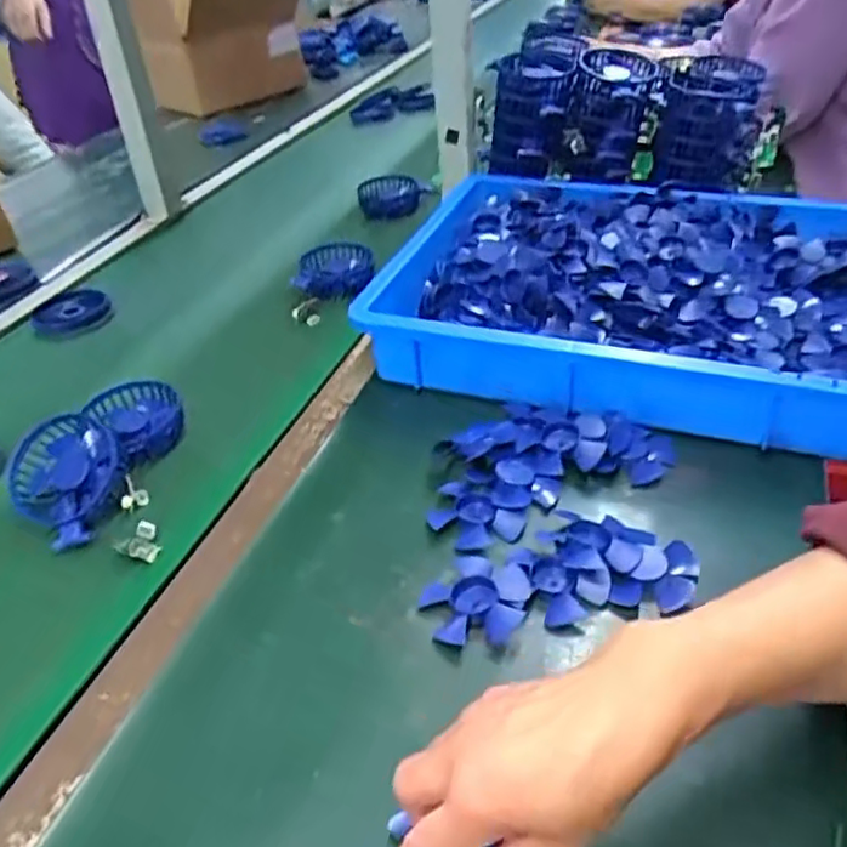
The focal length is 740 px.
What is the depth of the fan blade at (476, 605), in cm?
49.0
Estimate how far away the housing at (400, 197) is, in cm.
108.8
